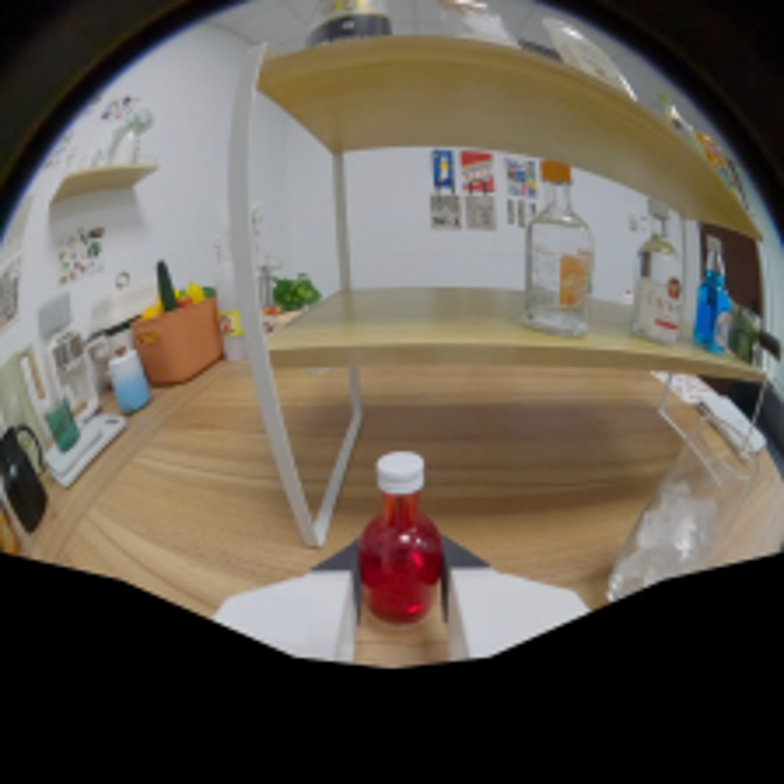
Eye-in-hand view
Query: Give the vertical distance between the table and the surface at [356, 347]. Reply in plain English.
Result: It's 15.8 cm up.
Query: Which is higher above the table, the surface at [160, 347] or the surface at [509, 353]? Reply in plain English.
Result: It's the surface at [509, 353].
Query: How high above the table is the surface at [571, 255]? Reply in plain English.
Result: Its height is 20.2 cm.
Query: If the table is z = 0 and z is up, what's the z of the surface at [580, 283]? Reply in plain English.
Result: Its height is 18.9 cm.
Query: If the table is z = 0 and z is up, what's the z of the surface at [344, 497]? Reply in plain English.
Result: Its height is 0.0 cm.
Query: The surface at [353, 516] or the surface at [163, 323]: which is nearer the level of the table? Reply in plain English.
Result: The surface at [353, 516] is lower.
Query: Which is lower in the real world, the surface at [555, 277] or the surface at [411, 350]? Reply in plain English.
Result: The surface at [411, 350] is lower.
